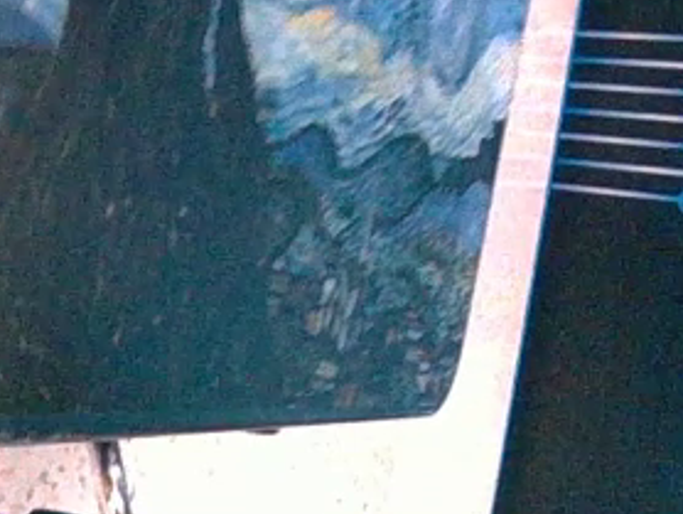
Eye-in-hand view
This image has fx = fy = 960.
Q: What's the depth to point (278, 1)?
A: Estimated at 10.7 cm.
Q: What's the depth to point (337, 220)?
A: Estimated at 13.2 cm.
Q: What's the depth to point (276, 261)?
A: Estimated at 11.6 cm.
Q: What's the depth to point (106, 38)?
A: Estimated at 8.0 cm.
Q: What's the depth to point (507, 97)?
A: Estimated at 21.1 cm.
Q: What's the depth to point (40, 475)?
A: Estimated at 19.6 cm.
